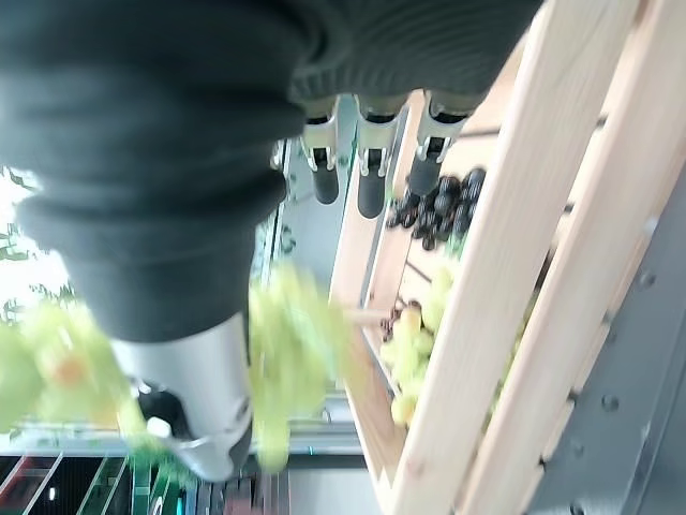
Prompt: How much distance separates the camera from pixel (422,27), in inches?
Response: 2.5 in

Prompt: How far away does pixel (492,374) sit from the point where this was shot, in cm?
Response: 26.1 cm

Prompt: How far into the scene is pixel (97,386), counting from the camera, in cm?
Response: 14.5 cm

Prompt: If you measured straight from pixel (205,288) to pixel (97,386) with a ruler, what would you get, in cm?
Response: 12.3 cm

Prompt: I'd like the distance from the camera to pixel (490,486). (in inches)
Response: 11.4 in

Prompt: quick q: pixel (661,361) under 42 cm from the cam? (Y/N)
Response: Y

